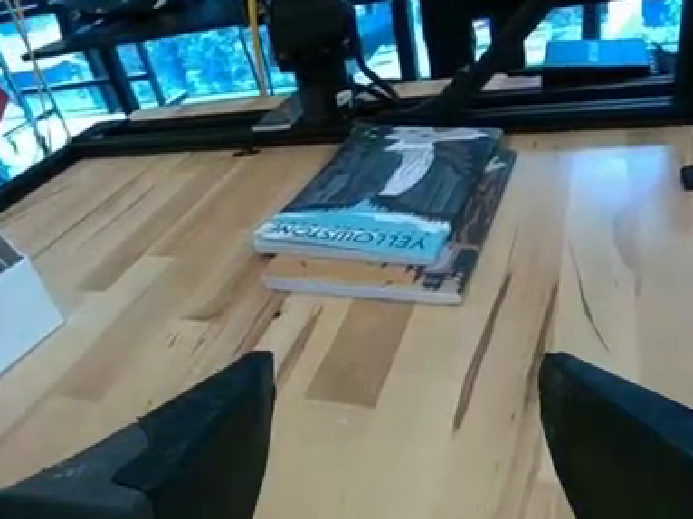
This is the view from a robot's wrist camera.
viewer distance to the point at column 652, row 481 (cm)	7
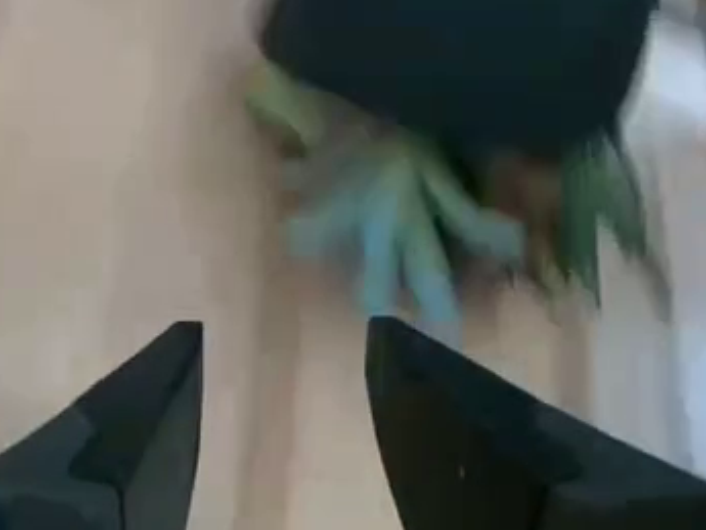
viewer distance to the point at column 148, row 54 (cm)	19
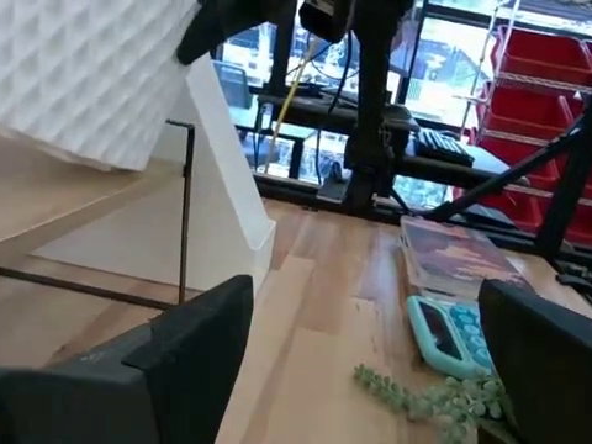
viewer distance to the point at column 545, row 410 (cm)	7
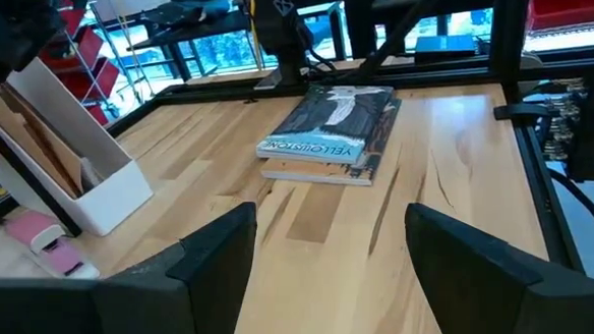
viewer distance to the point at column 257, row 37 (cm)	60
